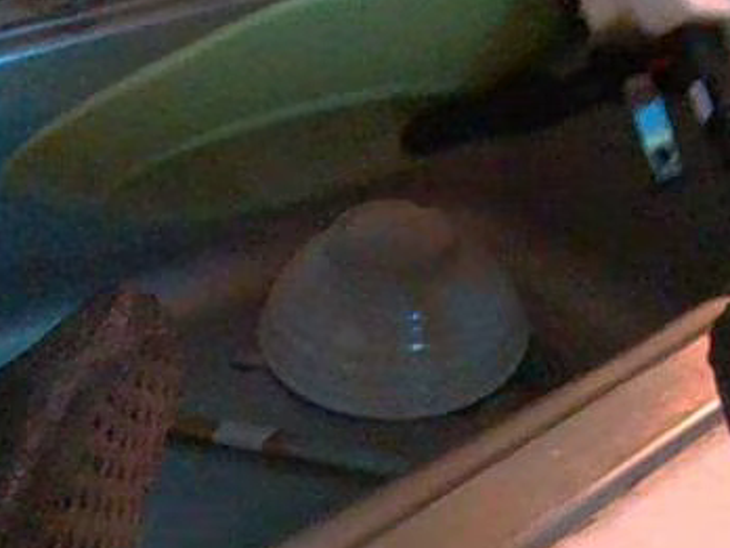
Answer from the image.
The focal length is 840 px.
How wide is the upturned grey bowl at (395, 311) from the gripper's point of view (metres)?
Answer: 0.131 metres.
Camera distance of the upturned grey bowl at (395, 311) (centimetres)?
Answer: 45.7 centimetres.
